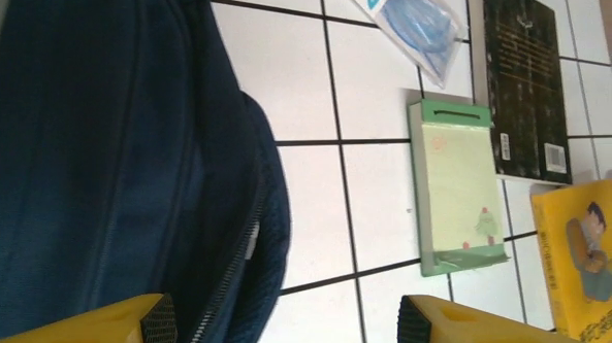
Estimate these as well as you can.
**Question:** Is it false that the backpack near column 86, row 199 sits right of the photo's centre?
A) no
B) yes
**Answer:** B

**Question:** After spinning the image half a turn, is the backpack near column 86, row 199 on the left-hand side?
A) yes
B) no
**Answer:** B

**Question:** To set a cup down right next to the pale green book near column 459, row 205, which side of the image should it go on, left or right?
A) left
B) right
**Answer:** B

